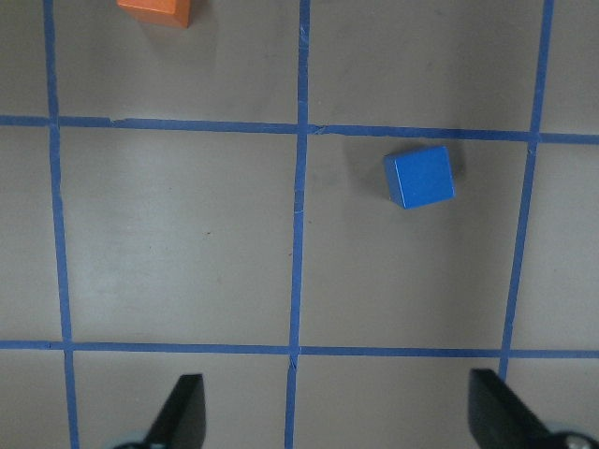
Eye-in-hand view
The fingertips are 30.0 cm off the work surface.
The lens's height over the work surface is 44.6 cm.
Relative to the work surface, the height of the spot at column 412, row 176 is 4.9 cm.
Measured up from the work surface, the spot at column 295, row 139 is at 0.0 cm.
